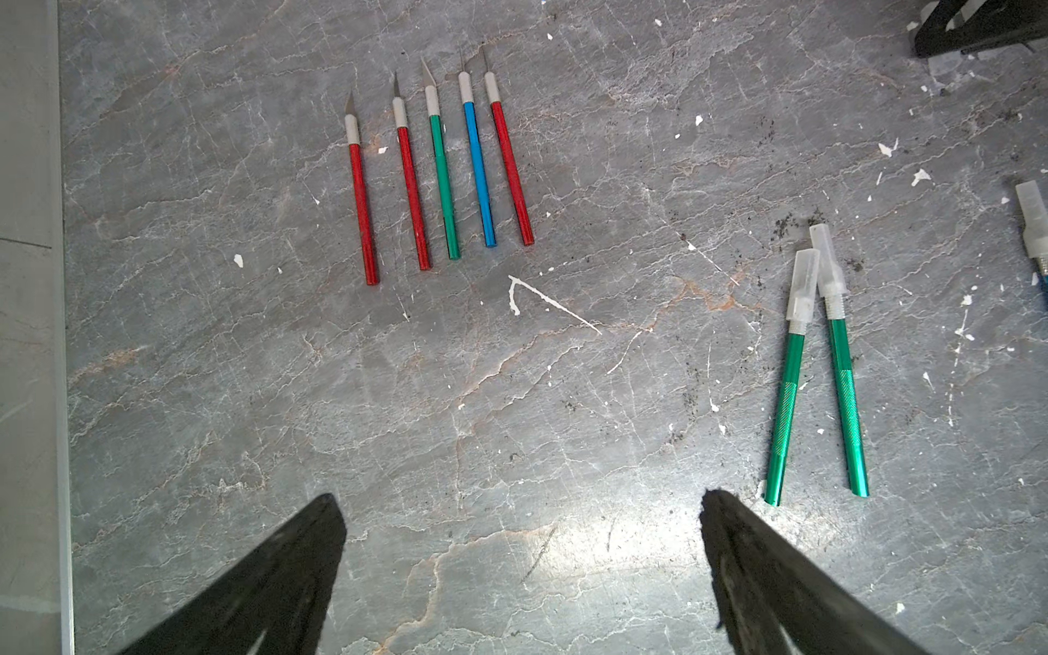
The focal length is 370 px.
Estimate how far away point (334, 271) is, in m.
0.26
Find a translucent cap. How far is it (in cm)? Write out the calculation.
Pixel: (831, 276)
Edge pixels: (816, 225), (834, 296)
Span in the image = √((834 − 816)² + (296 − 225)²) = 73 px
Real span ≈ 4.0 cm
Depth = focal length × real span / span in the image = 370 × 4.0 / 73 = 20.3 cm
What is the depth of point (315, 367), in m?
0.25
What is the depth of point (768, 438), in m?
0.22
